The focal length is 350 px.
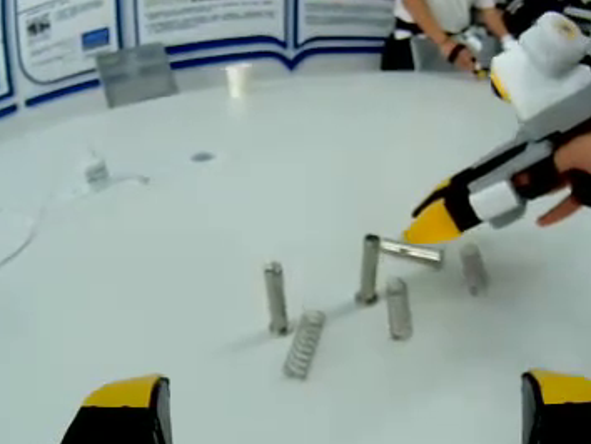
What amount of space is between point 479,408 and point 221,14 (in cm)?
229.1

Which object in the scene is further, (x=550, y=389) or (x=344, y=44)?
(x=344, y=44)

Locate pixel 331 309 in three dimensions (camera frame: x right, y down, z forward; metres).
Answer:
(0.026, 0.067, 0.263)

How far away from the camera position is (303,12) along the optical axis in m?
2.091

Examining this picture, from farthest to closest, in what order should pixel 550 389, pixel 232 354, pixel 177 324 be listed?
pixel 177 324
pixel 232 354
pixel 550 389

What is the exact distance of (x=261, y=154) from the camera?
1.755 feet

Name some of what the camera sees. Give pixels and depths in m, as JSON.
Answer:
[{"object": "paper cup", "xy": [236, 77], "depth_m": 0.875}]

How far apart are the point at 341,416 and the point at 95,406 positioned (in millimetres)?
149

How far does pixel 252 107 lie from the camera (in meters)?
0.795

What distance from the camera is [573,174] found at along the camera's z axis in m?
0.195

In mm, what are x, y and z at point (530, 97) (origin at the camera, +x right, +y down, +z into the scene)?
(145, -78, 177)

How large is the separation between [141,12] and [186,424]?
7.170 ft

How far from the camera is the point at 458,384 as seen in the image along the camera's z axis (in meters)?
0.194

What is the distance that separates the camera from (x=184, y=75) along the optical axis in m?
2.023

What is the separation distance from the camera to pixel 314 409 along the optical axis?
192 mm

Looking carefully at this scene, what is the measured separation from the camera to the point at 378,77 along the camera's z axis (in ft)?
3.768

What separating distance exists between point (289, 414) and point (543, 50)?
10.53 inches

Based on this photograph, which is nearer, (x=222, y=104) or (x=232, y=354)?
(x=232, y=354)
